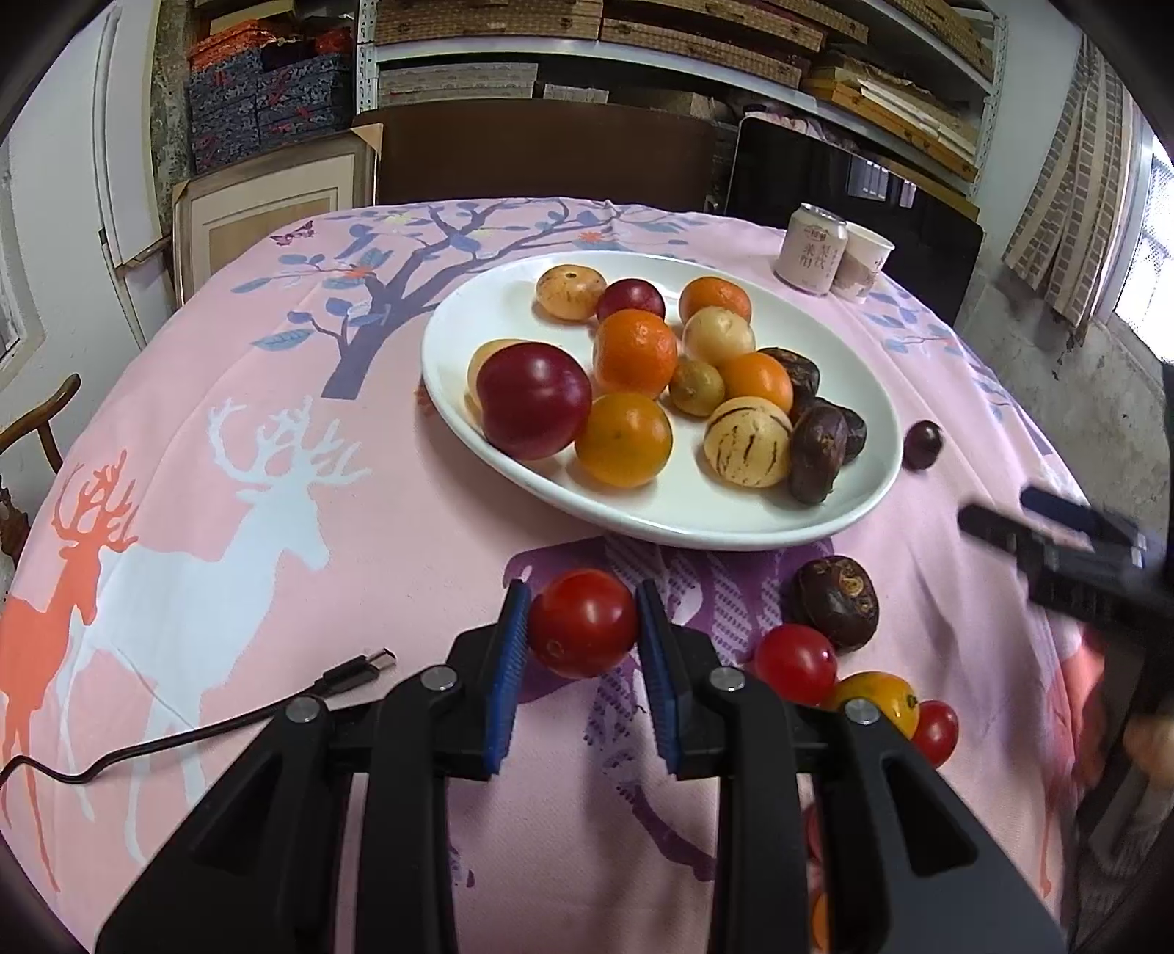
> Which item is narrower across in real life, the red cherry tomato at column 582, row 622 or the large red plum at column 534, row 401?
red cherry tomato
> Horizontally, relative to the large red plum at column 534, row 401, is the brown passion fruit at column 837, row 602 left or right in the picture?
right
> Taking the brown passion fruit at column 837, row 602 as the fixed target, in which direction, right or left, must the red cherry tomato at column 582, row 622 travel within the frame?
right
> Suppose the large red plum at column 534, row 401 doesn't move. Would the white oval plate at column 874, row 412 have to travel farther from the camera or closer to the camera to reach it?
closer
